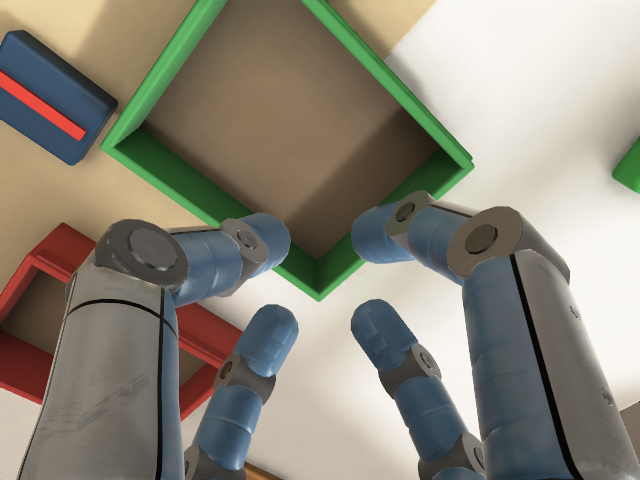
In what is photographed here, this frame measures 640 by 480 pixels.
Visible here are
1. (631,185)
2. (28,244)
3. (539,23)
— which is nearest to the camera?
(539,23)

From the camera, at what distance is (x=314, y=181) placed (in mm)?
275

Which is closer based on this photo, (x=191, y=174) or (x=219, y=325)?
(x=191, y=174)

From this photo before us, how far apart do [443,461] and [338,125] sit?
7.84 inches

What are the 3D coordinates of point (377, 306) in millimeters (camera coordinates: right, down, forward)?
(18, 20, 127)

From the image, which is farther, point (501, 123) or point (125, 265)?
point (501, 123)

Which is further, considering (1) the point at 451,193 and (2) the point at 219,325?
(2) the point at 219,325

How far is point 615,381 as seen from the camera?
39.1cm

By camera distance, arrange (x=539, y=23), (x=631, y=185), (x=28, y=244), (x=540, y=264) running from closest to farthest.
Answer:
1. (x=540, y=264)
2. (x=539, y=23)
3. (x=631, y=185)
4. (x=28, y=244)

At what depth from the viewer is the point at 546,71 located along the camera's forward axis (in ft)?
0.812

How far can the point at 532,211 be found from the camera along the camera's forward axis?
296mm

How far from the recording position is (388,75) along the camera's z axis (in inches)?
8.06

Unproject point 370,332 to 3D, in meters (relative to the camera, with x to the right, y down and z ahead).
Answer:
(0.015, 0.028, 0.124)

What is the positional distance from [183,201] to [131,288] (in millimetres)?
185

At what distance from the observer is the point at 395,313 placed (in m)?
0.128

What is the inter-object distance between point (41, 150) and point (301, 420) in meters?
0.320

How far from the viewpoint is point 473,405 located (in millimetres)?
405

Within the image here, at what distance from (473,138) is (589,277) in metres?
0.160

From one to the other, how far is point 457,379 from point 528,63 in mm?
273

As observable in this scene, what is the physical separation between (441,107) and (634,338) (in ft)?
0.925

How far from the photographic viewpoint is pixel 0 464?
437mm

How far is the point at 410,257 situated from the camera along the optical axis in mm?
103

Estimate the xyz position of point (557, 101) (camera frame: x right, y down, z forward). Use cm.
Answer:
(14.7, -8.6, 25.7)
